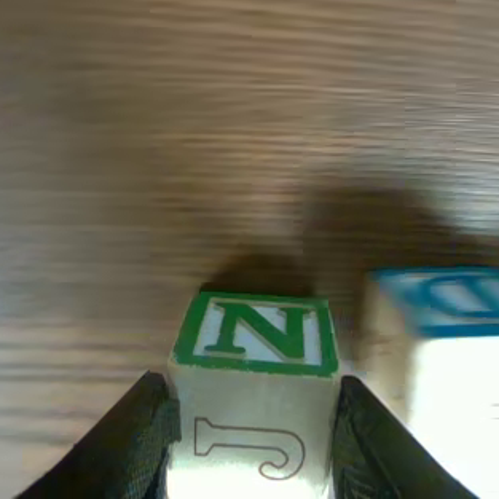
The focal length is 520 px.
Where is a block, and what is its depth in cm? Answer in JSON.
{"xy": [254, 356], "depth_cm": 8.6}
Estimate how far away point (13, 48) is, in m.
0.10
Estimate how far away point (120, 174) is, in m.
0.11
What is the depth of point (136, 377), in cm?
12.0
